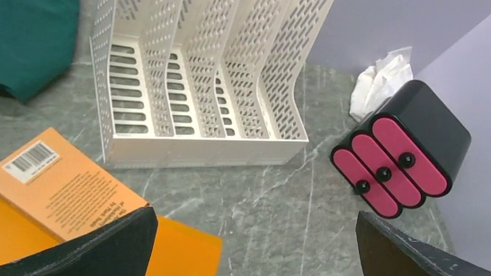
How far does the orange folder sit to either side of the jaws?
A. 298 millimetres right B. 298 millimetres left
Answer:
B
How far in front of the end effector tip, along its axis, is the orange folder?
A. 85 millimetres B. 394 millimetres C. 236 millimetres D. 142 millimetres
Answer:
D
